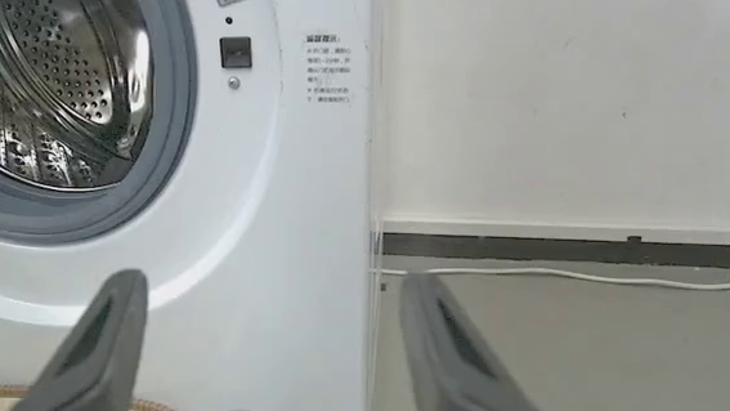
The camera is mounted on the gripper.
Estimate the camera's range to the surface at (567,175). (Unit: inches) No need to be exact. Leave out the unit. 41
what depth is the surface at (363,281) at
(Unit: inches) No need to be exact. Leave out the unit. 20
Nearer to camera: the surface at (138,148), or the surface at (677,249)? surface at (138,148)
How much distance lies between the surface at (677,249) and the surface at (363,281), point to point? (Unit: inches) No need to be exact. Leave out the unit. 29
Say whether the surface at (56,285) is located less than 35 in from the camera that shot this. True or false? True
